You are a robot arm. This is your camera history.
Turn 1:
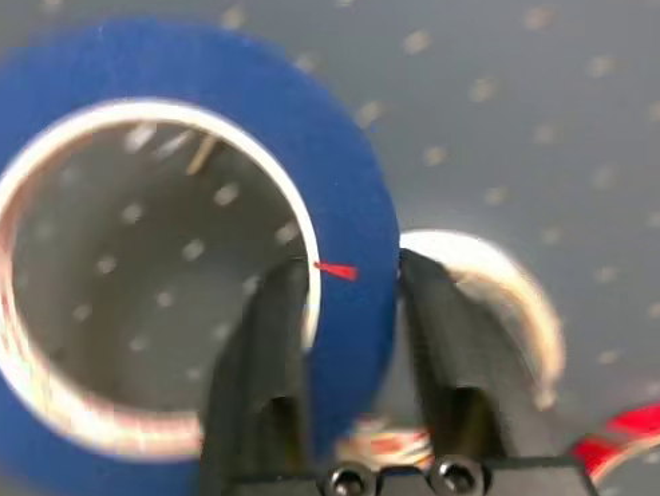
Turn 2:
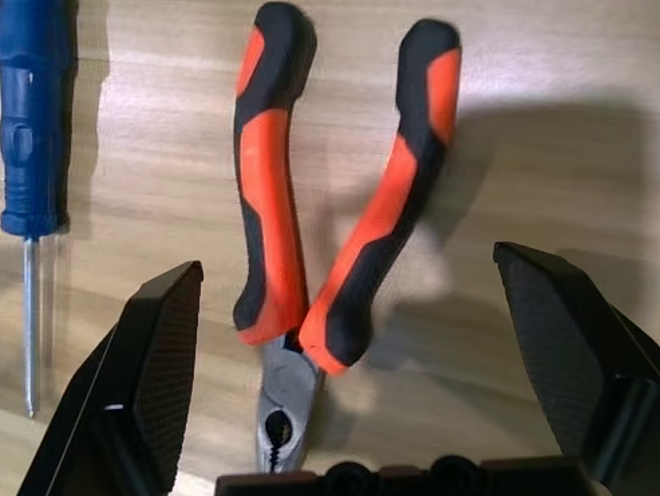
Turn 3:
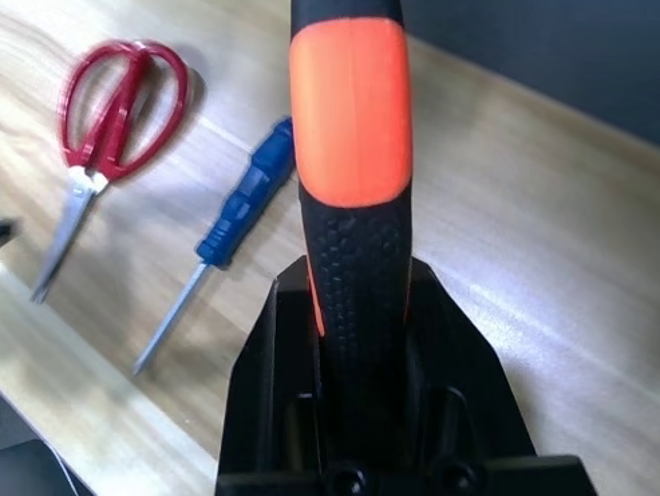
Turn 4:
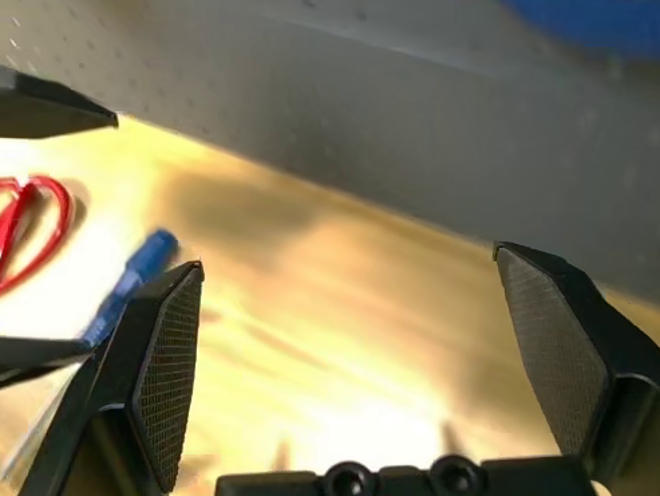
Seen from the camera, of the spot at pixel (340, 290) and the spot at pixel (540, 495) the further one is the spot at pixel (340, 290).
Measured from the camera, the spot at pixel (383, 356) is 12.0 inches away.
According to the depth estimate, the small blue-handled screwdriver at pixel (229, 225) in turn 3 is 11.1 inches from the camera.
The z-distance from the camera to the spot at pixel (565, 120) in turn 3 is 10.5 inches.
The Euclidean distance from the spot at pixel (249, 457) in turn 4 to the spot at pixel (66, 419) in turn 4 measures 8.7 inches.
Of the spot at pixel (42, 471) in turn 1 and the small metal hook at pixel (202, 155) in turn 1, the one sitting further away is the small metal hook at pixel (202, 155) in turn 1.
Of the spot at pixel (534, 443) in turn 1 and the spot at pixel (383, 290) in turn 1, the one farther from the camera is the spot at pixel (383, 290) in turn 1.
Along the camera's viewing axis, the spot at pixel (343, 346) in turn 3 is 3.6 inches out.
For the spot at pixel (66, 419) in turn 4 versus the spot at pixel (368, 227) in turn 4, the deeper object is the spot at pixel (368, 227) in turn 4.
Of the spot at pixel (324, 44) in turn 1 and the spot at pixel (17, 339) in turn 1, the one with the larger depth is the spot at pixel (324, 44) in turn 1.
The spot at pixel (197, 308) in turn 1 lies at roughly 9.3 inches from the camera.
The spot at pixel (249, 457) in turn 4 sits 11.0 inches from the camera.
